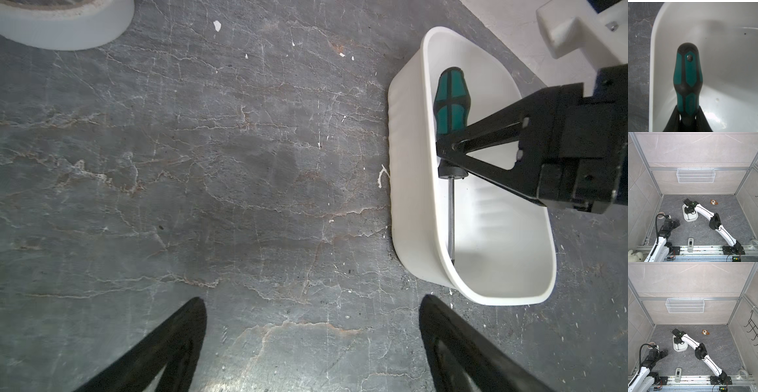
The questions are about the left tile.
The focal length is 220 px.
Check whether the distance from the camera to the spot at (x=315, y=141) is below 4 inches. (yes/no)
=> No.
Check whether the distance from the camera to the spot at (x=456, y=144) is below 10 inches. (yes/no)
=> Yes.
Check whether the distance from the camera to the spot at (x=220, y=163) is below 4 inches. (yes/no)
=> No.
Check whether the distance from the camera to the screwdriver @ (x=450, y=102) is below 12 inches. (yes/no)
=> Yes.
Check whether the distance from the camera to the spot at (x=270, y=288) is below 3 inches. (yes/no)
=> No.
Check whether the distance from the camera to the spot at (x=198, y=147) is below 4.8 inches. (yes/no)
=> No.
